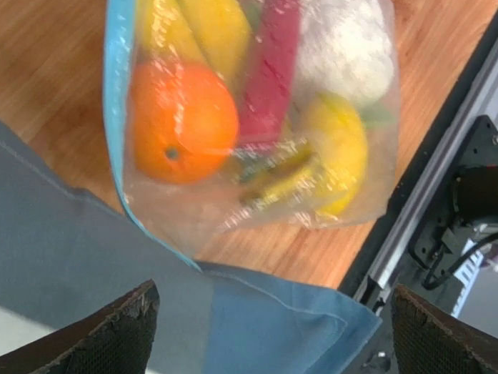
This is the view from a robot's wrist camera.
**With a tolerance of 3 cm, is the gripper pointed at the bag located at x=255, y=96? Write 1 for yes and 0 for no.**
0

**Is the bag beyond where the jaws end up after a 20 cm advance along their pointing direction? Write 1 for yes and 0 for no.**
0

